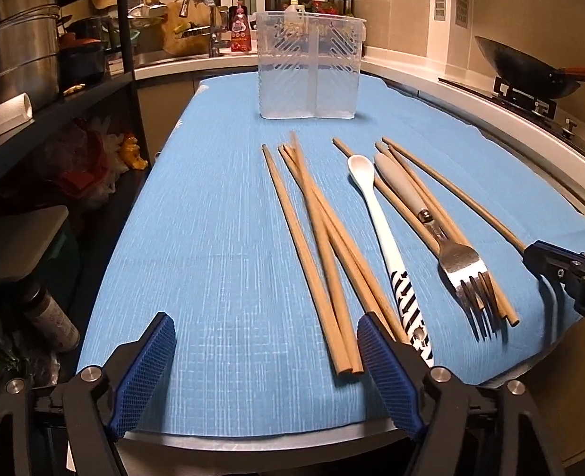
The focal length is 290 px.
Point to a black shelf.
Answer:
(76, 91)

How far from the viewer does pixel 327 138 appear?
0.325 metres

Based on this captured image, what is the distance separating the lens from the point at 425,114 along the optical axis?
481 millimetres

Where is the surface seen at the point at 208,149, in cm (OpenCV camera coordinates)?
(-8.8, -9.3, 28.8)

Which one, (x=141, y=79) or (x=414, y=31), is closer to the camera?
(x=141, y=79)

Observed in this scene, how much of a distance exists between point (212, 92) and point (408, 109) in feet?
1.321

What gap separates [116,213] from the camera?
73.5 cm

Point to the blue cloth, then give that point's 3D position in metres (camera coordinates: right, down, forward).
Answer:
(209, 233), at (-0.052, -0.003, 0.178)

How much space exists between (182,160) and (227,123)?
0.128 meters

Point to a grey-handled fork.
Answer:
(450, 248)

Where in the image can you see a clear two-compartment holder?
[310, 66]

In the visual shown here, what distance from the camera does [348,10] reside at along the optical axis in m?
1.197

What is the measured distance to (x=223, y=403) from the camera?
10.0 centimetres

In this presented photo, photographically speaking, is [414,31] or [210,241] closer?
[210,241]

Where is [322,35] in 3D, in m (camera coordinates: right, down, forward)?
(0.047, -0.272, 0.324)

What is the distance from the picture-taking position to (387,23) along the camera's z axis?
3.207ft

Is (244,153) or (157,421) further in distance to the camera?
(244,153)

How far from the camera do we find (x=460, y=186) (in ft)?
0.820

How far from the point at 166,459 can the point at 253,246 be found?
12.6cm

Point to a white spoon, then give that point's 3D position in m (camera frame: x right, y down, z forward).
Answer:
[379,224], at (0.057, -0.009, 0.186)

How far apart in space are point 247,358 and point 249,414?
0.025m

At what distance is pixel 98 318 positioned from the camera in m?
0.121
